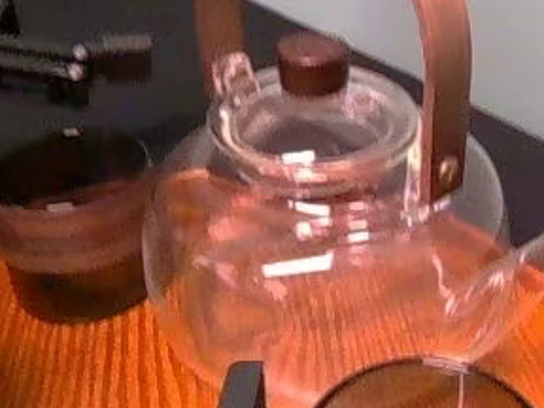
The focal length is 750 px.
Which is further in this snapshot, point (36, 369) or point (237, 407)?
point (36, 369)

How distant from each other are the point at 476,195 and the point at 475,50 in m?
0.26

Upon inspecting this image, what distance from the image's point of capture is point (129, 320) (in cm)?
33.4

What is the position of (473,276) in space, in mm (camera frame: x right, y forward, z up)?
(68, 245, -25)

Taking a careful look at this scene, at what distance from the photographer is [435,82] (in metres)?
0.21

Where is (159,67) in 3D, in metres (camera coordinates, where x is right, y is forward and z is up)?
(-0.086, 0.595, 0.107)

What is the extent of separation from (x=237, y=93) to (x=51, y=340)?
0.427 ft

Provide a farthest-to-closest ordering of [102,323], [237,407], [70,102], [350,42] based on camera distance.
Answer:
[350,42]
[102,323]
[70,102]
[237,407]

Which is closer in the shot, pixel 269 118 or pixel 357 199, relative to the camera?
pixel 357 199

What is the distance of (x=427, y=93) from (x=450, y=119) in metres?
0.01

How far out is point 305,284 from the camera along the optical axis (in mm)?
249

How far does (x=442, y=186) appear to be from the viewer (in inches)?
9.22

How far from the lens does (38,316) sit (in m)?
0.34

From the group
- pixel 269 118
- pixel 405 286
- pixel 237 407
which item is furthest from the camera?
pixel 269 118

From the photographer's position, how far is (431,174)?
0.23 meters

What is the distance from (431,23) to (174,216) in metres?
0.12

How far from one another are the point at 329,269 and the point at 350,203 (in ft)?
0.07

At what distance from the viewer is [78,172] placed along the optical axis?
0.36 m

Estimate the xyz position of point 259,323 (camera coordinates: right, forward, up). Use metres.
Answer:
(-0.003, 0.259, -0.040)

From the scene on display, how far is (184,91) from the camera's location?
1.810ft

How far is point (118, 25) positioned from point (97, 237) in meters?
0.42

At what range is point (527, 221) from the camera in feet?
1.24

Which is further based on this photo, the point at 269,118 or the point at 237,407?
the point at 269,118
